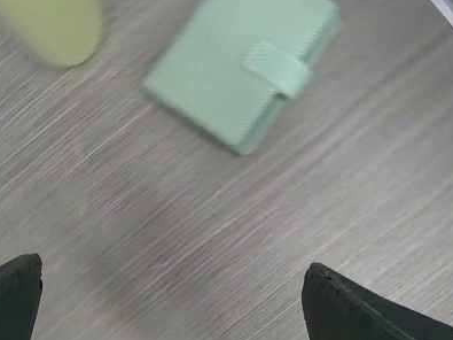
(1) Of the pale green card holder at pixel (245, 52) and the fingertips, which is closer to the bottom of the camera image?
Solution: the fingertips
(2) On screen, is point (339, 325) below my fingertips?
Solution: yes
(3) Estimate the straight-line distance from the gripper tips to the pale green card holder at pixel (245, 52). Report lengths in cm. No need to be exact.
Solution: 17 cm
